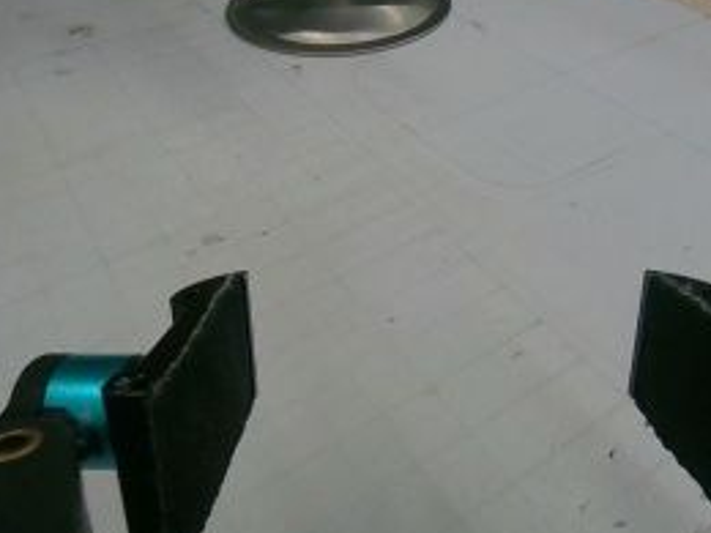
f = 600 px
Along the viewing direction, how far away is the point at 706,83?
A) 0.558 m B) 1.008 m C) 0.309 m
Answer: C
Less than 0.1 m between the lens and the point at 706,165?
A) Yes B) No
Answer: B
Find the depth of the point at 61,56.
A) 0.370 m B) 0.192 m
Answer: A
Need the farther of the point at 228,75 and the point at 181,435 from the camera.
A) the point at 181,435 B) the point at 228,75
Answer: B
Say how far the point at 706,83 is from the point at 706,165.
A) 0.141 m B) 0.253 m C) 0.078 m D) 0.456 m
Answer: C
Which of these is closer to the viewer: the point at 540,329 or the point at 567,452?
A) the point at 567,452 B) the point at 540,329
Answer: A
